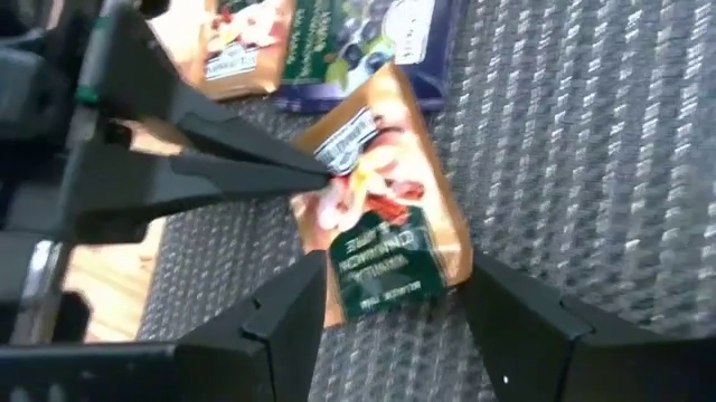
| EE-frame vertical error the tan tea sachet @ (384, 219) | Up 1 cm. |
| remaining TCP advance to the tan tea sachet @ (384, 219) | 1 cm. |
